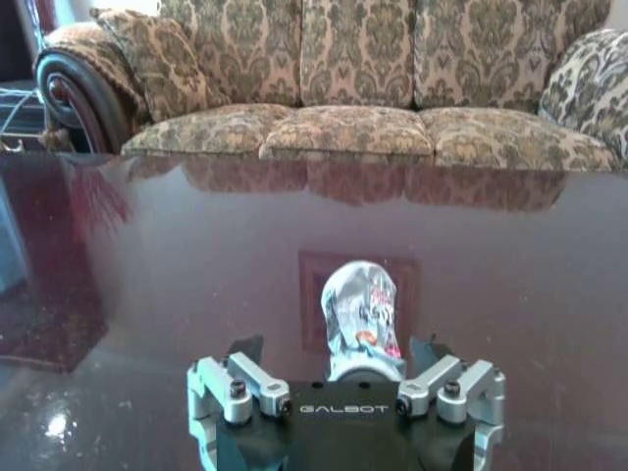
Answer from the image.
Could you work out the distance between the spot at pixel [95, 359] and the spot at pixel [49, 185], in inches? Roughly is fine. Straight line: 20 inches.
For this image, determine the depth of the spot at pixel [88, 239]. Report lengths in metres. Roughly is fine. It's about 0.44 metres away.
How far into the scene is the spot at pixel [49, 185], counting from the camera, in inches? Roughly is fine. I'd say 24 inches.
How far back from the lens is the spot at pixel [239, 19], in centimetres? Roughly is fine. About 152 centimetres.
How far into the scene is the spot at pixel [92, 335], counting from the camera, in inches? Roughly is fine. Somewhere near 12 inches.
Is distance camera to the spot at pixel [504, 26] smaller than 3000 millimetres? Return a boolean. true
